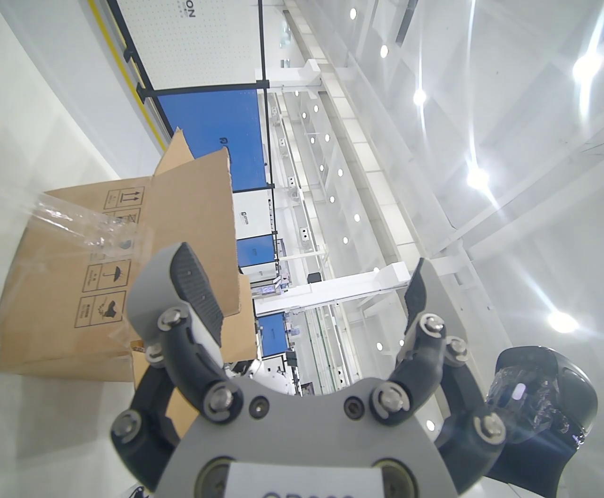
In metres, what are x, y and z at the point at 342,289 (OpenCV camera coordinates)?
(0.925, 1.102, 6.043)

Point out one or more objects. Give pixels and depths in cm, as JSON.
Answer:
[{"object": "box", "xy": [118, 263], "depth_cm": 24.5}]

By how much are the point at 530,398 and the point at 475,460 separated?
529 millimetres

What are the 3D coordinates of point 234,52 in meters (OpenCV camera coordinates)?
(-0.629, -1.661, 1.826)

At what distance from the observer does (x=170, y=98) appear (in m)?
2.016

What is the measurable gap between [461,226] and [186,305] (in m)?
5.265

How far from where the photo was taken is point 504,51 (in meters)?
2.982

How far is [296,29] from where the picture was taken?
7142mm

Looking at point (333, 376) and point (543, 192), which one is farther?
point (333, 376)

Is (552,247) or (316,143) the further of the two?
(316,143)

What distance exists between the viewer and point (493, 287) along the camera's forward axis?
3945 millimetres

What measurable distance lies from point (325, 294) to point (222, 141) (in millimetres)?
4614

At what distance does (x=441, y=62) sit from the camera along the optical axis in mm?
3953

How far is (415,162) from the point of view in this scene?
5.014 metres

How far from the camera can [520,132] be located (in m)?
3.113

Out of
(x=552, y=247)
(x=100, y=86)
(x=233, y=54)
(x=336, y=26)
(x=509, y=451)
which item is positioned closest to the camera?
(x=509, y=451)

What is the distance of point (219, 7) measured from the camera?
155.7 centimetres

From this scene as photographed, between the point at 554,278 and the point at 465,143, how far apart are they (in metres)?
2.604
